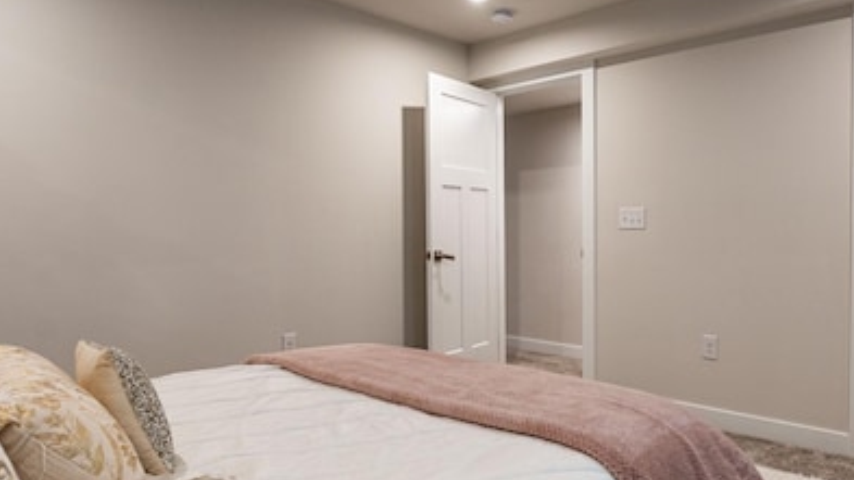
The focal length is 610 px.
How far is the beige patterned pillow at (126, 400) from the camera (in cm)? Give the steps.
Edge pixels: (79, 340), (177, 469)
Real size ≈ 35.1 cm
Size in the image = √((177 − 79)² + (469 − 340)²) = 162 px
Depth = focal length × real size / size in the image = 610 × 35.1 / 162 = 132.2 cm
